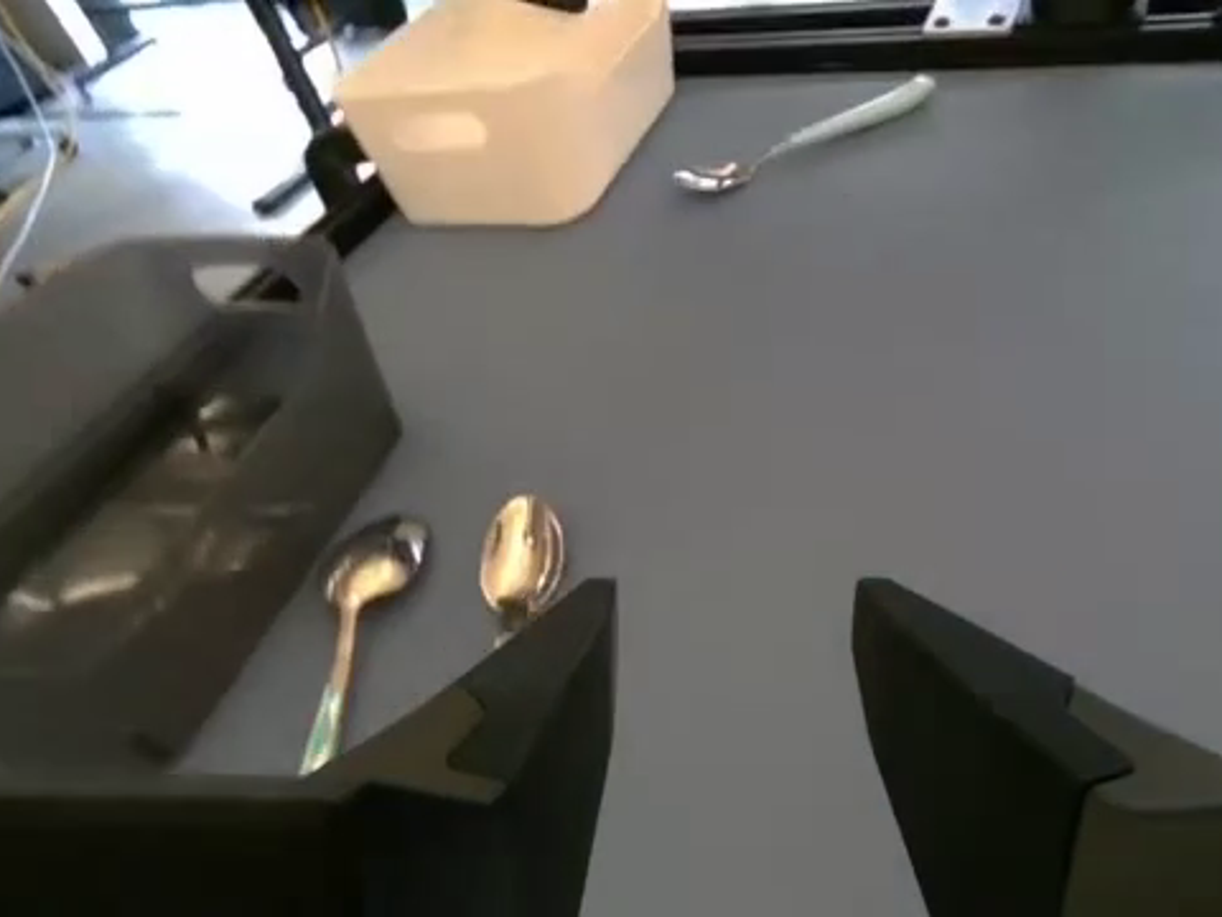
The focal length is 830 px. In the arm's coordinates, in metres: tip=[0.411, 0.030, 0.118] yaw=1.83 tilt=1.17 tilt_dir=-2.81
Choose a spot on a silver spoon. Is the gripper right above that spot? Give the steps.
Silver spoon: pixel (375, 561)
Going straight down, the gripper lands: below the picture
Offset right in the picture ≈ -0.129 m
Offset up in the picture ≈ 0.118 m
Picture right, in the arm's axes = (cos(yaw), sin(yaw)) = (cos(1.83), sin(1.83)) = (-0.256, 0.967)
Picture up, in the arm's axes = (-sin(yaw), cos(yaw)) = (-0.967, -0.256)
Move = offset right · picture right + offset up · picture up = -0.129 · (-0.256, 0.967) + 0.118 · (-0.967, -0.256) = (-0.081, -0.155) m
Target = tip + move = (0.411, 0.030) + (-0.081, -0.155) = (0.330, -0.125) m
Distance to move = √((-0.081)² + (-0.155)²) = 0.175 m
Lined up (within 0.02 m)? 0.175 ≥ 0.02, so no
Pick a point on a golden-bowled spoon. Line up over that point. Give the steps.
Golden-bowled spoon: pixel (520, 551)
Going straight down, the gripper lands: below the picture
Offset right in the picture ≈ -0.073 m
Offset up in the picture ≈ 0.110 m
Picture right, in the arm's axes = (cos(yaw), sin(yaw)) = (cos(1.83), sin(1.83)) = (-0.256, 0.967)
Picture up, in the arm's axes = (-sin(yaw), cos(yaw)) = (-0.967, -0.256)
Move = offset right · picture right + offset up · picture up = -0.073 · (-0.256, 0.967) + 0.110 · (-0.967, -0.256) = (-0.088, -0.099) m
Target = tip + move = (0.411, 0.030) + (-0.088, -0.099) = (0.323, -0.069) m
Distance to move = √((-0.088)² + (-0.099)²) = 0.132 m
Lined up already (within 0.02 m)? 0.132 ≥ 0.02, so no
